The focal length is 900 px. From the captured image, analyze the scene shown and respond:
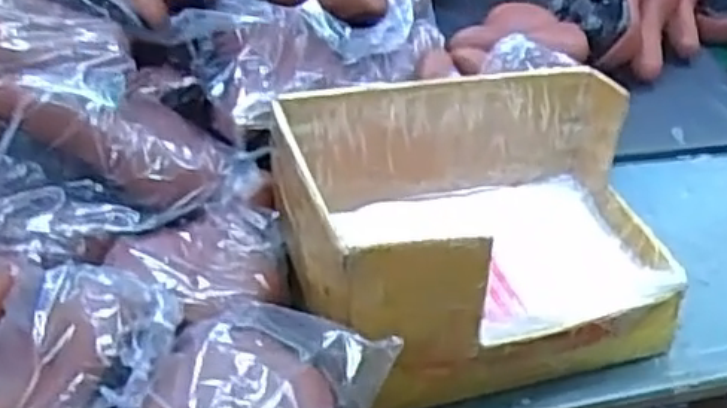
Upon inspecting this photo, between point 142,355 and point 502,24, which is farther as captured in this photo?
point 502,24

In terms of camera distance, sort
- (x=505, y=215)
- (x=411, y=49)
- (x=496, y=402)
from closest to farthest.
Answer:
(x=496, y=402), (x=505, y=215), (x=411, y=49)

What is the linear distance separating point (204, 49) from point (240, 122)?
15.2 centimetres

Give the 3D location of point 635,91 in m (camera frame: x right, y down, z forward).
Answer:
(0.458, -0.191, 1.479)

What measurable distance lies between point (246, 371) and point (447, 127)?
441mm

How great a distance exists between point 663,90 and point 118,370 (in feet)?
3.46

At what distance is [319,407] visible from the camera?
0.79 meters

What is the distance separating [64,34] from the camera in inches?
40.52

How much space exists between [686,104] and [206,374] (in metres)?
0.98

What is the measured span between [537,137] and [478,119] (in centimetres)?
8.3

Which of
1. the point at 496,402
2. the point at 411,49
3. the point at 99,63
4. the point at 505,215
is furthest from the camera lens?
the point at 411,49

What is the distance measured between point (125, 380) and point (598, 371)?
0.49 meters

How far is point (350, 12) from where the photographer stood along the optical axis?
1264 mm

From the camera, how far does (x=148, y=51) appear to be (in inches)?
46.42

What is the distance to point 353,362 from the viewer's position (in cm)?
80.6

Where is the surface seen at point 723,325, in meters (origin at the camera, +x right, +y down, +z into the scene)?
(0.429, 0.145, 1.027)

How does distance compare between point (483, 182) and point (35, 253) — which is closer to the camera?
point (35, 253)

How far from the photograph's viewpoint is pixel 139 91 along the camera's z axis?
1181 millimetres

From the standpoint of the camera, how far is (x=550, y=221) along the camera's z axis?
114.6cm

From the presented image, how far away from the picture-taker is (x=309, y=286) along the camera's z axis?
0.89m

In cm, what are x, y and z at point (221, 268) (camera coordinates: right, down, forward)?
(-14.6, 6.8, 95.1)

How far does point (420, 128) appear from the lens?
1.10 meters

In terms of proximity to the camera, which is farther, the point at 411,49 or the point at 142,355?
the point at 411,49
